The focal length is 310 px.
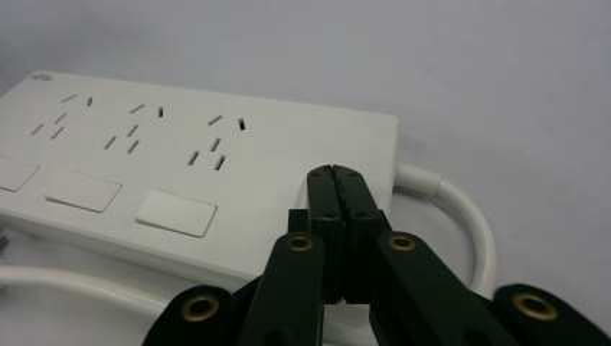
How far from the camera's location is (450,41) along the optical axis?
21.3 cm

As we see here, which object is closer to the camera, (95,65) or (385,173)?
(385,173)

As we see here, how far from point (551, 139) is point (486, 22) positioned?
11.5cm

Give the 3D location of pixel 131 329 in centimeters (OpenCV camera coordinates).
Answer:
(-6.5, 5.9, 11.6)

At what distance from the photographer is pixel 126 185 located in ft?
0.42

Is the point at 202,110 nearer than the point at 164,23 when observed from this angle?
Yes

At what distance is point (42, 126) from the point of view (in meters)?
0.15

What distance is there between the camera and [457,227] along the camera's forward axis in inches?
5.14

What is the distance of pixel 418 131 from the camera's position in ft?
0.54

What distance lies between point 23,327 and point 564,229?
21.7 centimetres

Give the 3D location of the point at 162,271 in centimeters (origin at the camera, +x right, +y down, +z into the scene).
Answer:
(-5.8, 4.0, 12.6)

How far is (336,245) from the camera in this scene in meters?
0.08

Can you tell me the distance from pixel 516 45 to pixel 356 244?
0.21 m

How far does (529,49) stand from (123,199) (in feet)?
0.81

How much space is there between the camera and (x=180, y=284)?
0.413ft

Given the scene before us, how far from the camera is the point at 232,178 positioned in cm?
12.6

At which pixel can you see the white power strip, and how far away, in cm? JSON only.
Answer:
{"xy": [180, 166], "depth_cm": 13.1}

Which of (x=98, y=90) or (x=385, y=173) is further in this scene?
(x=98, y=90)
